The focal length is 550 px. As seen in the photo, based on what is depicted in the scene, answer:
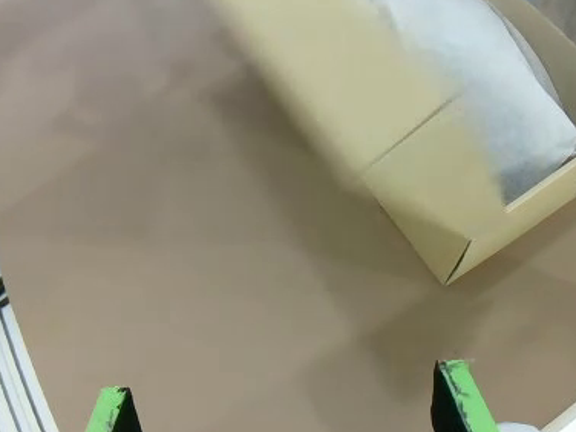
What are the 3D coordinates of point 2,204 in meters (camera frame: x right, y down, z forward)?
(-0.317, -0.015, 0.560)

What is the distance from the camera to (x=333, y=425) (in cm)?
43.1

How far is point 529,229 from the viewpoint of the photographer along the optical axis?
487 millimetres

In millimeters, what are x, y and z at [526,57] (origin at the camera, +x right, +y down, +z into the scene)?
(228, -154, 484)

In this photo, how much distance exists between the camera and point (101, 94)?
617 mm

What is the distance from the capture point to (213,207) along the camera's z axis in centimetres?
53.4

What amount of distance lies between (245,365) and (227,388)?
0.025m

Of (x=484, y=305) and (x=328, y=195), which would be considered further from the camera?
(x=328, y=195)

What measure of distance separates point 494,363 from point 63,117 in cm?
52.9

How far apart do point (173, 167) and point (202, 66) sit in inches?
5.44

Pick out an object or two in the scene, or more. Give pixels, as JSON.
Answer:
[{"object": "box", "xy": [477, 218]}]

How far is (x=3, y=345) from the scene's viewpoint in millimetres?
632

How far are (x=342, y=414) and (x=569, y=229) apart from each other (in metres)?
0.280

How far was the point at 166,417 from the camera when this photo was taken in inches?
17.49

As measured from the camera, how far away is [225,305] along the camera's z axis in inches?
19.16

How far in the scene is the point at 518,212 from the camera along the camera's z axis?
0.409 meters

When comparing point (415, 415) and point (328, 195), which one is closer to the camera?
point (415, 415)
